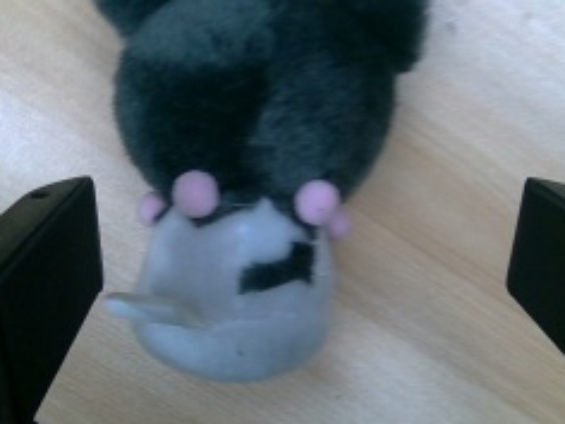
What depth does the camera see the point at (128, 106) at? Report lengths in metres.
0.121

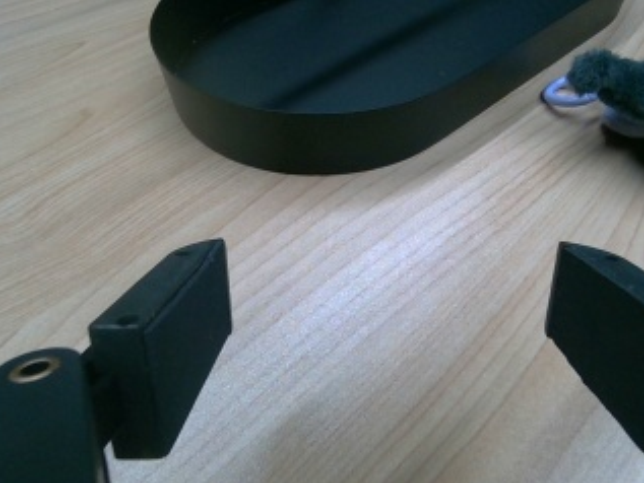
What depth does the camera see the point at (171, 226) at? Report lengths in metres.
0.169

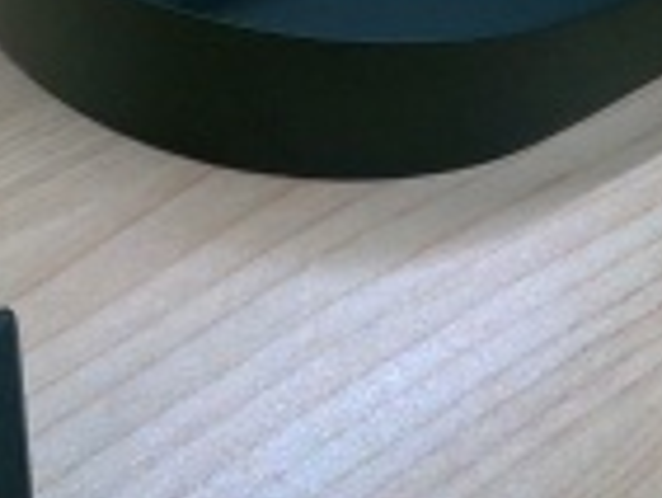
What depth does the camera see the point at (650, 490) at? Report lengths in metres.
0.148

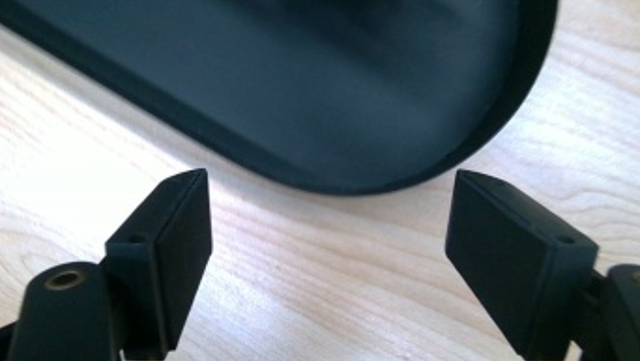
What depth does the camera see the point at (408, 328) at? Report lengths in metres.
0.182

